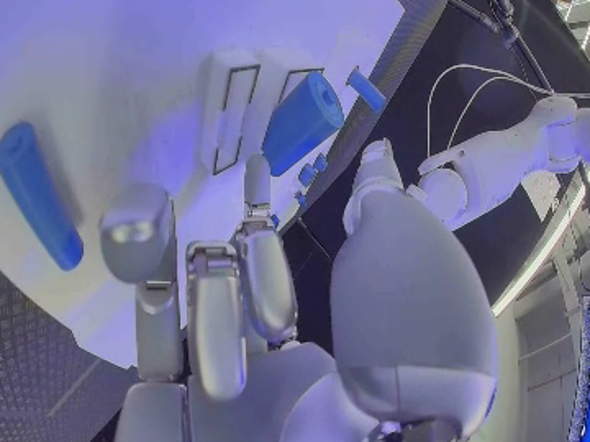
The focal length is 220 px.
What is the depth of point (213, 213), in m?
0.170
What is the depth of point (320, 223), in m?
1.098
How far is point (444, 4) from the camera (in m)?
0.377
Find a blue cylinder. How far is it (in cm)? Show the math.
Pixel: (304, 120)
Edges: (263, 149), (335, 92)
Span in the image = sqrt((335 - 263)^2 + (149 - 92)^2) = 92 px
Physical span ≈ 5.1 cm
Depth = focal length * physical span / span in the image = 220 * 5.1 / 92 = 12.2 cm
